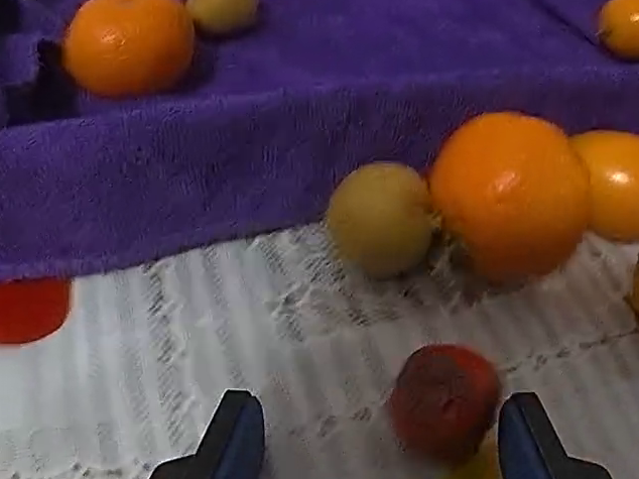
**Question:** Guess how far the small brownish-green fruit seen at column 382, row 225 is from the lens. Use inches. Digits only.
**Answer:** 5.7

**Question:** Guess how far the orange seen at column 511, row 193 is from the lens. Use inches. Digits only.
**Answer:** 5.5

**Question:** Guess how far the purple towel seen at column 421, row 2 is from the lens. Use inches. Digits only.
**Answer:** 9.9

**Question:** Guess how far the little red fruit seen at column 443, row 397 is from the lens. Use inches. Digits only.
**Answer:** 4.7

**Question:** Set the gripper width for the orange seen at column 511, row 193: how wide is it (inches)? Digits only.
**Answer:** 1.5

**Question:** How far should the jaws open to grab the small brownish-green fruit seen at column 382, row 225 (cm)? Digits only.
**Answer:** 2.5

